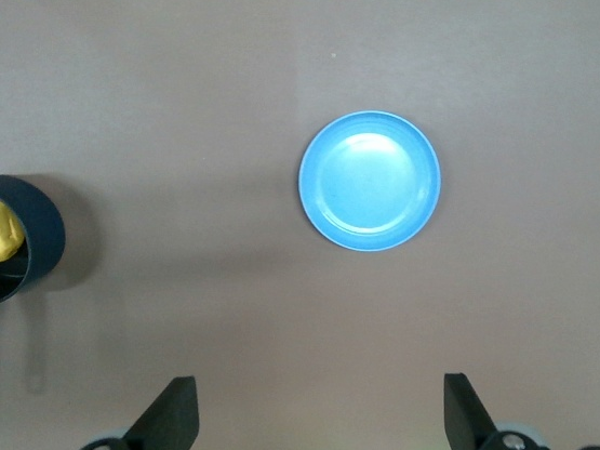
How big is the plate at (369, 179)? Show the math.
Actual span ≈ 19.9 cm
Edge pixels: (298, 180), (440, 180)
Span in pixels = 440 - 298 = 142 px
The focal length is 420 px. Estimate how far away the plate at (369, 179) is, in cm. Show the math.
Distance from the camera = focal length * actual span / span in pixels = 420 * 19.9 / 142 = 58.9 cm
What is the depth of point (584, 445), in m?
0.732
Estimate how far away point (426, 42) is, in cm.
56.4
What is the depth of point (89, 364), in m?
0.656
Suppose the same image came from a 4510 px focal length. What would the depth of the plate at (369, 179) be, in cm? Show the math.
Distance from the camera = focal length * actual span / span in pixels = 4510 * 19.9 / 142 = 632.0 cm
